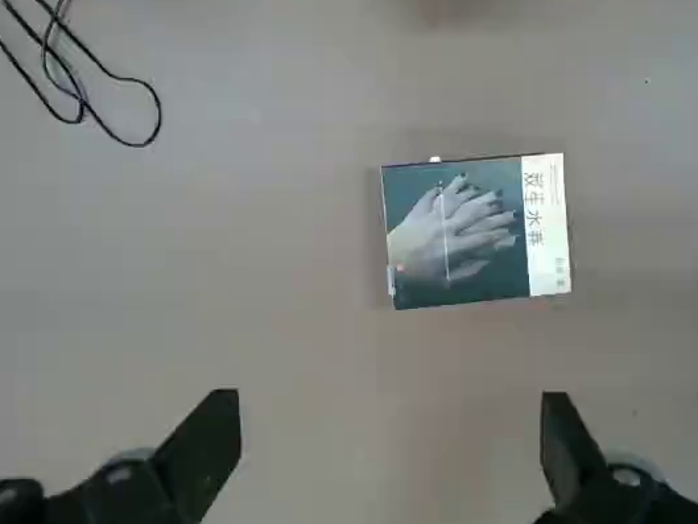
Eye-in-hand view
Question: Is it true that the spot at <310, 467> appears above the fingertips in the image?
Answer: no

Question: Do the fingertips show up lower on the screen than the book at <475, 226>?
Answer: yes

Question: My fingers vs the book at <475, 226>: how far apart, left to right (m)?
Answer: 0.064 meters right

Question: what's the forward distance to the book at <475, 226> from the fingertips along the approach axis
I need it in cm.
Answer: 43.6 centimeters

